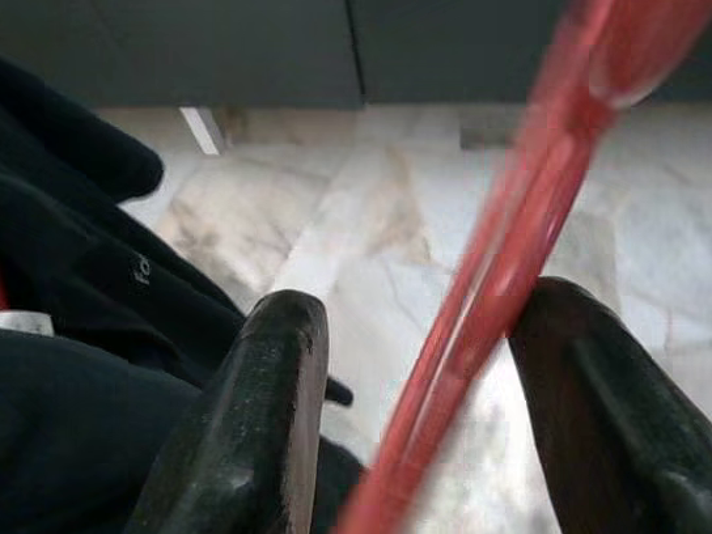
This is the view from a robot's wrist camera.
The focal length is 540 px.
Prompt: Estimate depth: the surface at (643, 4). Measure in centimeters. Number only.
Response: 7.3

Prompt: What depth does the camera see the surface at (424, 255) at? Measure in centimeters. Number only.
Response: 94.9

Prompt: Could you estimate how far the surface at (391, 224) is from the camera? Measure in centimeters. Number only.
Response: 98.8

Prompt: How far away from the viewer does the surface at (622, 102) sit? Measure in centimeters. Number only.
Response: 7.9

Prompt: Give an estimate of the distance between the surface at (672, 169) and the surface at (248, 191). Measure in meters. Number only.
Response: 0.804

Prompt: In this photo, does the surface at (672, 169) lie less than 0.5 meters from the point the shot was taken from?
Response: no

